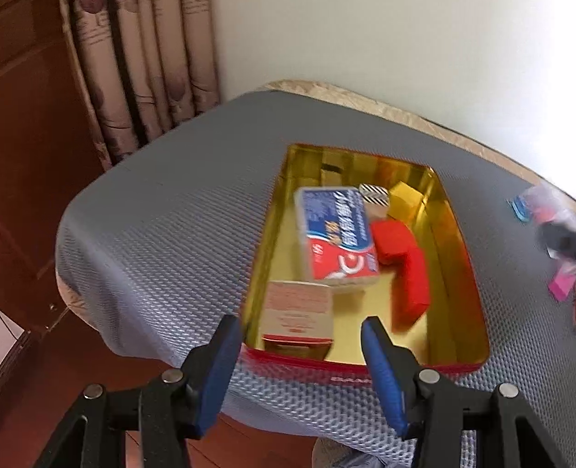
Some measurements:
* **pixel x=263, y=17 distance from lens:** 57 cm.
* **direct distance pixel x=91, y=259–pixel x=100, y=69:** 52 cm.
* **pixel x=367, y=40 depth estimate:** 49 cm.
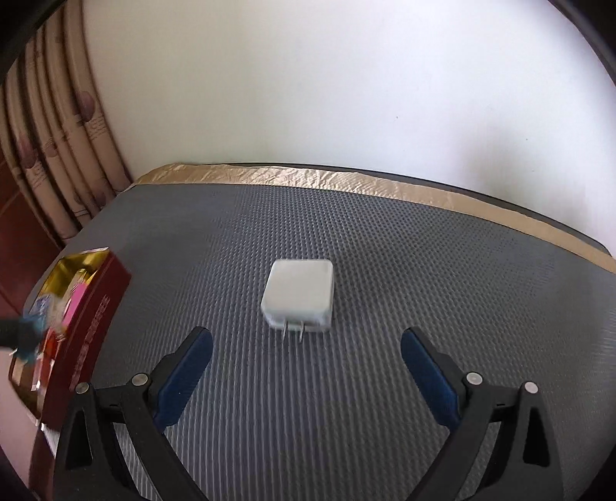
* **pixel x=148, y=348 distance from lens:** 17 cm.
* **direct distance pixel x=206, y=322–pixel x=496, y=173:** 41 cm.
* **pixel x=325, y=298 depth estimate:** 15 cm.
